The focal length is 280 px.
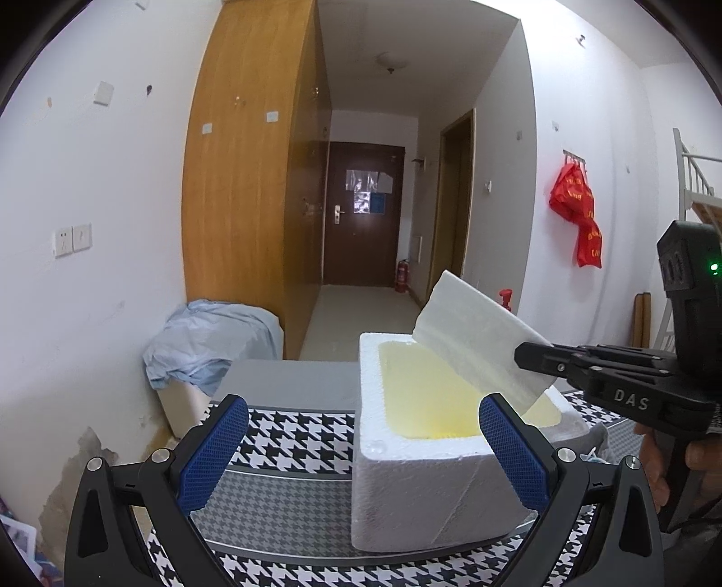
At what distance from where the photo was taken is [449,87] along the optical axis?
2.059 meters

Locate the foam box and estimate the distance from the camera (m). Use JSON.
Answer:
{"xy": [406, 492], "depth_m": 0.150}

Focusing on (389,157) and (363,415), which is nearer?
(363,415)

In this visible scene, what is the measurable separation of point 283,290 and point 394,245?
8.961ft

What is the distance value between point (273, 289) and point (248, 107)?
982mm

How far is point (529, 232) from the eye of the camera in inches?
49.26

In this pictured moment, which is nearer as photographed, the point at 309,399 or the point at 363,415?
the point at 363,415

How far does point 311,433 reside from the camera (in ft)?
1.183

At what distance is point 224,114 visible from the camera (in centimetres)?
101.6

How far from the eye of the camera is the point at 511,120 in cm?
124.4

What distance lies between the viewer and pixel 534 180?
115.0 cm

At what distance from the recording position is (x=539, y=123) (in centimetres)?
101.5

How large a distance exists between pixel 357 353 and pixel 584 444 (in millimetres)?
2019

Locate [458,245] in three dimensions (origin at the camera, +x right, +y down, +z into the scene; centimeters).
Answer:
(86.6, -61.8, 236.8)

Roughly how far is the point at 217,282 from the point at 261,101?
3.222 ft

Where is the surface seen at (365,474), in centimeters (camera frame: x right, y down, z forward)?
(0.1, 9.5, 14.5)

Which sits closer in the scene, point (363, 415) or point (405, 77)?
point (363, 415)

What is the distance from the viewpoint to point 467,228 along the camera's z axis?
2.034 m
